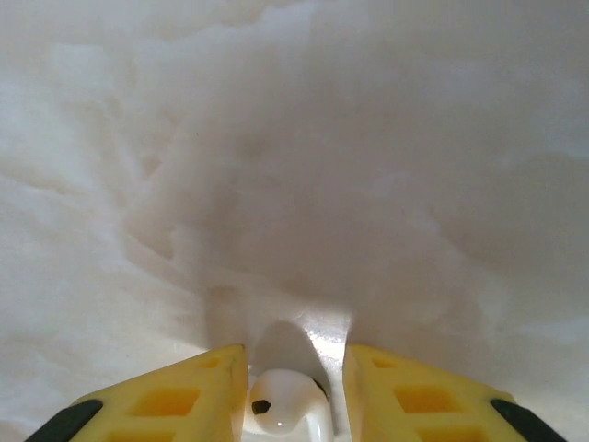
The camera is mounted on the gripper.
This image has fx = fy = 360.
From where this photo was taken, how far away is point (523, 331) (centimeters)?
8.2 centimeters from the camera.

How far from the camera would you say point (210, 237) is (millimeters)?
I'd estimate 85 millimeters.

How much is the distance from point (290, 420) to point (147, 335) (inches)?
approx 1.7 inches

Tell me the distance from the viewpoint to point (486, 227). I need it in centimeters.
7.5 centimeters from the camera.

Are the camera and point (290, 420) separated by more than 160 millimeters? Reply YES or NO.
NO

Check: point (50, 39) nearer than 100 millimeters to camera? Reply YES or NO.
YES

